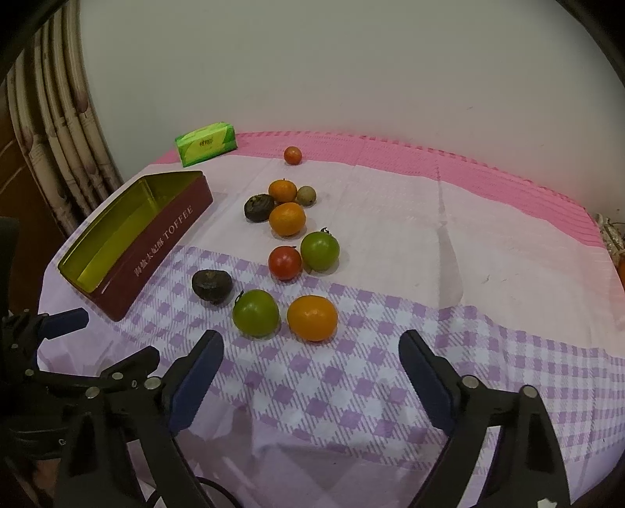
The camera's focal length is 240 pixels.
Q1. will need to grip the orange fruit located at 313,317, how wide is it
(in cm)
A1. Maybe 3.9 cm.

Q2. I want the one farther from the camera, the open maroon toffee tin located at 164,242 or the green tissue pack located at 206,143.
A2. Looks like the green tissue pack.

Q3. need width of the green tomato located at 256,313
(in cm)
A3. Probably around 3.8 cm.

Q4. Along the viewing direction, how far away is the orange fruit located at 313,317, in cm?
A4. The depth is 17.1 cm.

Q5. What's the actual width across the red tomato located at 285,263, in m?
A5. I'd estimate 0.031 m.

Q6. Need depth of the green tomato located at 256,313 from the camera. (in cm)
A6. Estimated at 17.6 cm.

